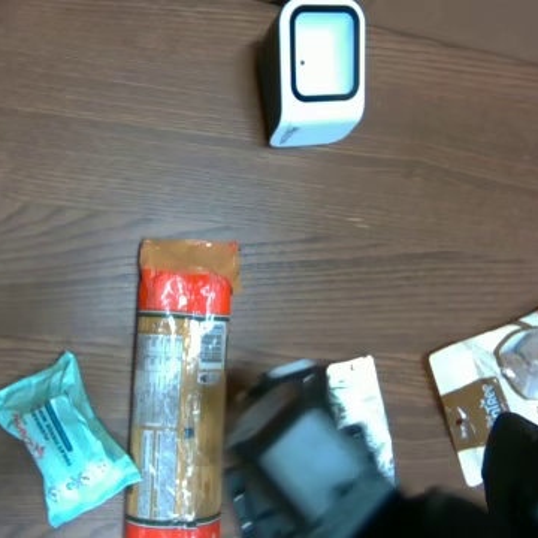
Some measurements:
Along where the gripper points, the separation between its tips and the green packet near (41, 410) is 24 cm.
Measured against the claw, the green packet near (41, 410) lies left.
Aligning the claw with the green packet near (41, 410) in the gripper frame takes 14 cm to the left and 21 cm down.
